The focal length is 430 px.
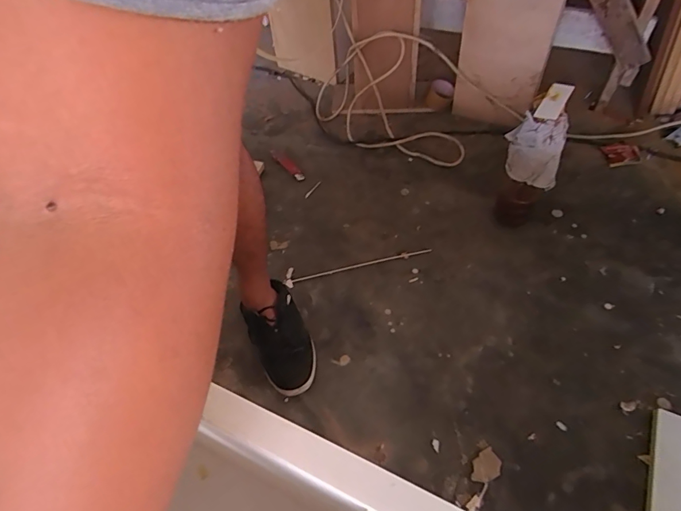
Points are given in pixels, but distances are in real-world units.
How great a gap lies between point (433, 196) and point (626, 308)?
20.07 inches

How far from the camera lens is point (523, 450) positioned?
0.744 meters

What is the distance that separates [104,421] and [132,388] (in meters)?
0.012

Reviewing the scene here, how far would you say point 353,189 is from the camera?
3.873 feet

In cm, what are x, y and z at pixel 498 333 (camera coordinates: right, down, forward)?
(32.6, 16.2, 88.5)

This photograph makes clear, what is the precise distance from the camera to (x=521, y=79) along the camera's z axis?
44.92 inches

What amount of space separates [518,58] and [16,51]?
124.5 centimetres

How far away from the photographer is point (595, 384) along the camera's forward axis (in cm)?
81.3

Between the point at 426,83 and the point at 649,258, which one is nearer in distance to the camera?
the point at 649,258

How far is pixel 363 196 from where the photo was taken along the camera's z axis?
115.6 cm

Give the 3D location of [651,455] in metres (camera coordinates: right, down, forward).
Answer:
(0.532, 0.341, 0.734)

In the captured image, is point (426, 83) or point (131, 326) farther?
point (426, 83)

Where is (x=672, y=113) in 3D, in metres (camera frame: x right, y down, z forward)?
(0.934, -0.399, 1.208)

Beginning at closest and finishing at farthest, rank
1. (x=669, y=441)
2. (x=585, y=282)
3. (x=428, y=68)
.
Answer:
1. (x=669, y=441)
2. (x=585, y=282)
3. (x=428, y=68)

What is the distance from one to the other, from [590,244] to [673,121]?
0.560 m

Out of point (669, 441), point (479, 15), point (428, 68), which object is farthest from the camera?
point (428, 68)

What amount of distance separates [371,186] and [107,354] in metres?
1.086

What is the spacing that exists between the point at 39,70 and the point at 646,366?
3.324ft

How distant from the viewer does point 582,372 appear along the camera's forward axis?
2.723 feet

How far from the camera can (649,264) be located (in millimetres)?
981

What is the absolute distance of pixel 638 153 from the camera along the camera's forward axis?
3.812ft

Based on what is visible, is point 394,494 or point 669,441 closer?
point 394,494

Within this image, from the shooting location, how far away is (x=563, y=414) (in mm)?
778
